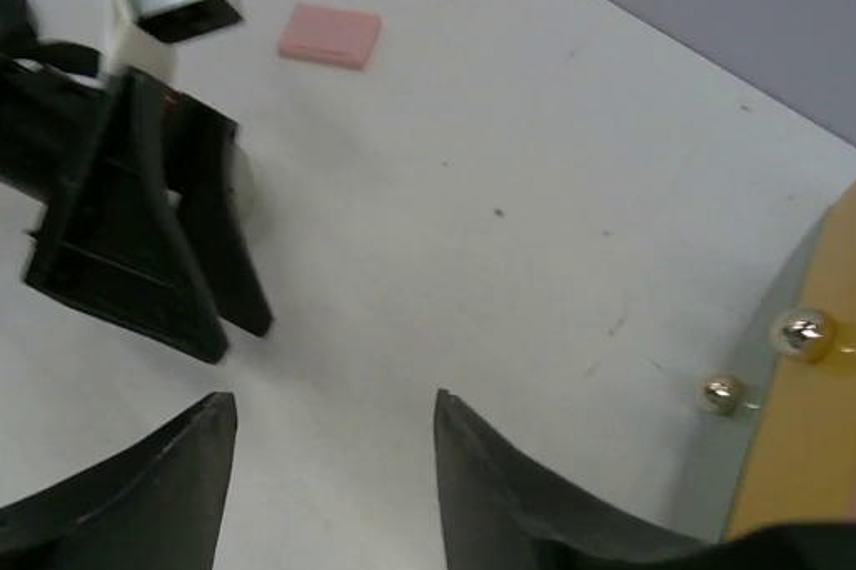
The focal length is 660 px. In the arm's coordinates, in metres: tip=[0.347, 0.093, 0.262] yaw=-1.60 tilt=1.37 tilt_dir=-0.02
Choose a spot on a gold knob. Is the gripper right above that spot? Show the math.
Gold knob: pixel (803, 332)
Where the gripper would land: (376, 568)
Error right in the image ≈ 0.173 m
Error up in the image ≈ 0.065 m
Image right, in the arm's axes = (cos(yaw), sin(yaw)) = (cos(-1.60), sin(-1.60)) = (-0.029, -1.000)
Image up, in the arm's axes = (-sin(yaw), cos(yaw)) = (1.000, -0.029)
Move = error right × image right + error up × image up = 0.173 × (-0.029, -1.000) + 0.065 × (1.000, -0.029) = (0.060, -0.175) m
Target = tip + move = (0.347, 0.093) + (0.060, -0.175) = (0.407, -0.082) m
Distance to move = √(0.060² + (-0.175)²) = 0.185 m
Lined up (within 0.02 m)? 0.185 ≥ 0.02, so no
